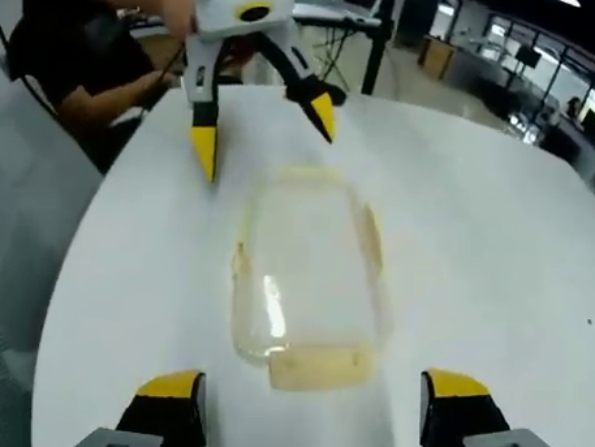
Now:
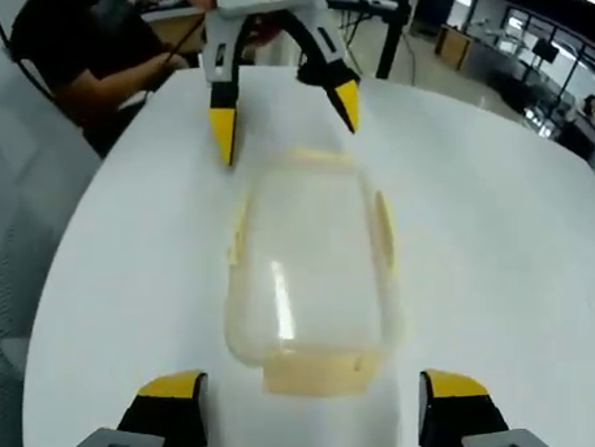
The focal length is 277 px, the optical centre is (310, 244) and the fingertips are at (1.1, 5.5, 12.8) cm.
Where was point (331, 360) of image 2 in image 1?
[331, 357]
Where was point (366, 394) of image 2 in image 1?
[365, 385]
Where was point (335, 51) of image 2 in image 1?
[307, 68]
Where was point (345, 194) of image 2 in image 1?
[335, 207]
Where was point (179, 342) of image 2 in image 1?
[179, 346]
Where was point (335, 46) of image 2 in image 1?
[307, 63]
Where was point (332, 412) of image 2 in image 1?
[334, 404]
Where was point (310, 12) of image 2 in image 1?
[282, 33]
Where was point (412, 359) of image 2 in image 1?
[405, 354]
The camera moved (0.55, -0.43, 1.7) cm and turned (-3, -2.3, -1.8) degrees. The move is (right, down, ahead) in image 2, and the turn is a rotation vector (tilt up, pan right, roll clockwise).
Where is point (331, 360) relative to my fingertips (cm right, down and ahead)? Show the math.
Same point in image 1: (331, 357)
Lens distortion: small
Without the rotation = (331, 357) rotated by (3, 2.3, 1.8) degrees = (338, 342)
Shift in y = 342 − 360 = -18 px
Pixels from centre = 342 − 244 = 98 px
Depth = (focal length × move down − pixels from centre × move ahead) ÷ shift = (277 × (-0.43) − 98 × 1.7) ÷ (-18) = (-119.11 − 166.6) ÷ (-18) = -285.71 ÷ (-18) = 15.9 cm
Right of the camera ≈ 1.3 cm
Down from the camera ≈ 7.2 cm
From the fingertips = (right, down, depth) − fingertips = (1.3, 7.2, 15.9) − (1.1, 5.5, 12.8) = (0.2, 1.7, 3.1) cm
Between the fingers? no
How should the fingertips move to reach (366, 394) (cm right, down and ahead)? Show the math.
Same point in image 1: (365, 385)
Lens distortion: significant, but it mostly cancels in the depth
Without the rotation = (365, 385) rotated by (3, 2.3, 1.8) degrees = (371, 370)
Shift in y = 370 − 394 = -24 px
Pixels from centre = 370 − 244 = 126 px
Depth = (focal length × move down − pixels from centre × move ahead) ÷ shift = (277 × (-0.43) − 126 × 1.7) ÷ (-24) = (-119.11 − 214.2) ÷ (-24) = -333.31 ÷ (-24) = 13.9 cm
Right of the camera ≈ 3.2 cm
Down from the camera ≈ 8.6 cm
From the fingertips = (right, down, depth) − fingertips = (3.2, 8.6, 13.9) − (1.1, 5.5, 12.8) = (2.1, 3.1, 1.1) cm
Between the fingers? no
